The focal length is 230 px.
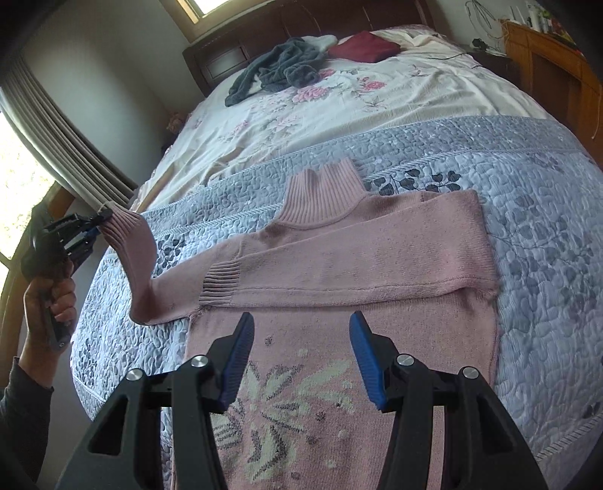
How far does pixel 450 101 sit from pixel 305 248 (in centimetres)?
53.8

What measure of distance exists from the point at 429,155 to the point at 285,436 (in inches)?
19.08

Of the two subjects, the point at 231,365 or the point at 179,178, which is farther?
the point at 179,178

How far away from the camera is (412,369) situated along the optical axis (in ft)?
0.228

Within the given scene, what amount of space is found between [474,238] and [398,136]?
0.294 m

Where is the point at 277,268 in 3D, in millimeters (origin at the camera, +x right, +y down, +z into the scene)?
(-39, 18, 370)

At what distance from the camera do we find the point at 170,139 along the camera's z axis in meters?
1.555

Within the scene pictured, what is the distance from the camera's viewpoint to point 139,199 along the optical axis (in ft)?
2.825

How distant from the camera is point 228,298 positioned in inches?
14.68

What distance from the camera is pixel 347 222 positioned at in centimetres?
36.1

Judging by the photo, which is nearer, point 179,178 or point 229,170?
point 229,170

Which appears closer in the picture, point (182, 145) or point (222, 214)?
point (222, 214)

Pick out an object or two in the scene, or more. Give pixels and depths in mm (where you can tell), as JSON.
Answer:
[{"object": "pink knit turtleneck sweater", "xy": [339, 264], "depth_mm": 321}, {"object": "quilted grey-blue bedspread", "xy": [528, 211]}]

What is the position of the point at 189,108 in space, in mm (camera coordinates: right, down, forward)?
(-967, -1284, 1532)

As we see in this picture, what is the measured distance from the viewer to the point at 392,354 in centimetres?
8.2

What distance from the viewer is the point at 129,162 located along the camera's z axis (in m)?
1.223

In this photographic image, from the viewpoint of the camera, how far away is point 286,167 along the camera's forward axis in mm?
532

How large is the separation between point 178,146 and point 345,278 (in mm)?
1150
